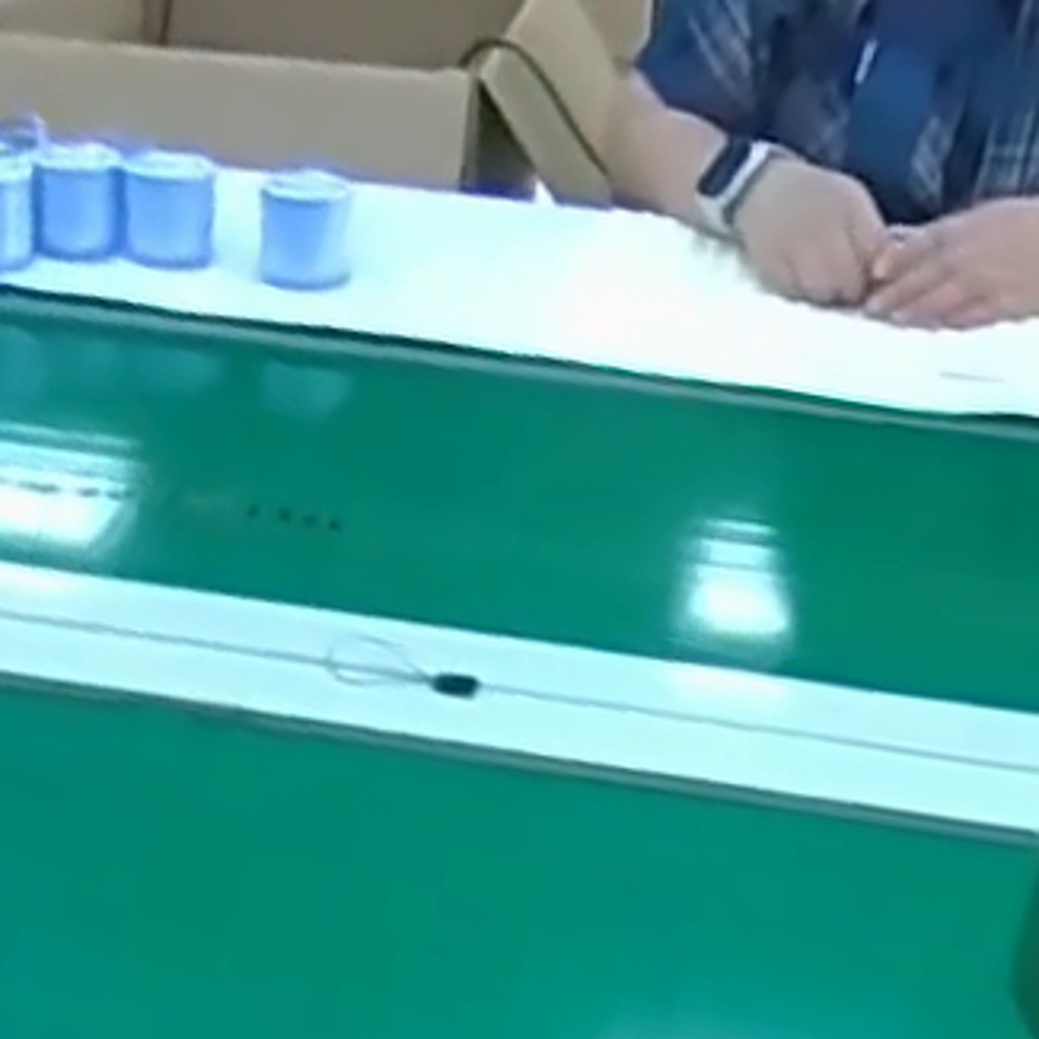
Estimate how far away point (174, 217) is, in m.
1.170
